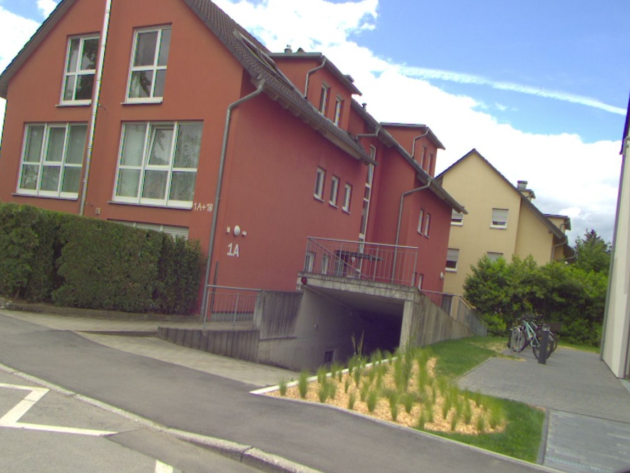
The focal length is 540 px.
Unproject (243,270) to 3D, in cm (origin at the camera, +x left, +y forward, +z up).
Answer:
(190, 1439, -87)

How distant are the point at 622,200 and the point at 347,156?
30.0 feet

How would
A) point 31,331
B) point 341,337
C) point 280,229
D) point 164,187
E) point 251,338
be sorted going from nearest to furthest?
point 31,331, point 251,338, point 164,187, point 280,229, point 341,337

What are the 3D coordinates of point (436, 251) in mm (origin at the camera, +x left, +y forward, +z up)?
(-6031, 27025, -731)

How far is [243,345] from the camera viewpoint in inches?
476

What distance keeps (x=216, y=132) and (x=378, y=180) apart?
1061 centimetres

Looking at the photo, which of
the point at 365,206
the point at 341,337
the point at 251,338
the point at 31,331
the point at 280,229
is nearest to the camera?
the point at 31,331

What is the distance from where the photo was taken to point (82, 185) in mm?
15783

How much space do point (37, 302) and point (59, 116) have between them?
8086 mm

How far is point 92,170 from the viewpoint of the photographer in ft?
51.3

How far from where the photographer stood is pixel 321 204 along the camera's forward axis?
18237mm

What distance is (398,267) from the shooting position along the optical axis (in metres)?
22.5

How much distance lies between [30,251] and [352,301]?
8804mm

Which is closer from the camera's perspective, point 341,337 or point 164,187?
point 164,187

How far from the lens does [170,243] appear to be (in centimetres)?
1263

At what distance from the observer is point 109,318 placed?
36.8 ft

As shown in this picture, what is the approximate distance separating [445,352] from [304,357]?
3.86 metres

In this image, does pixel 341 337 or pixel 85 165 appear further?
pixel 341 337

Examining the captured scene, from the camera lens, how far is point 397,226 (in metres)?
22.7

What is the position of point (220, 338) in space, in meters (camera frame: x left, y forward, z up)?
(2.02, 11.39, -2.09)

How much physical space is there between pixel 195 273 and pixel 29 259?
13.1ft

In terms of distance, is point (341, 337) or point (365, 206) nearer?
point (341, 337)

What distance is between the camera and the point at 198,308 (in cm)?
1346
